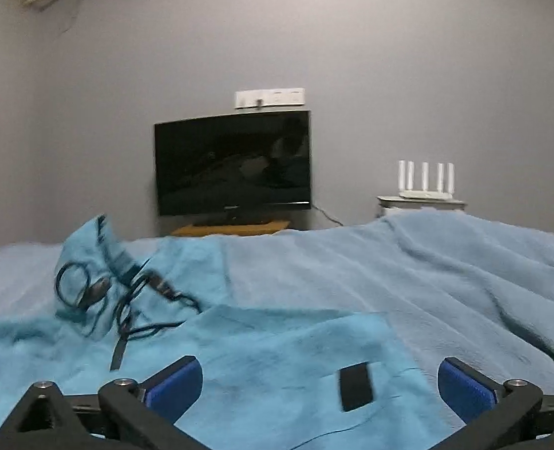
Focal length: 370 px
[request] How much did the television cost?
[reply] Can't tell from the photo
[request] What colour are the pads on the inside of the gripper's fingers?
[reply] Dark blue
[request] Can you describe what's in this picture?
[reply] A light blue garment with dark cords lies on a grey-blue cover in front of a gripper, with a switched-off television and a white device with upright antennas by a grey wall behind.
[request] how far is the bed seen at <539, 302> from the jacket seen at <268, 372> in real life
(in m) Answer in JSON.
[reply] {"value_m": 0.349}
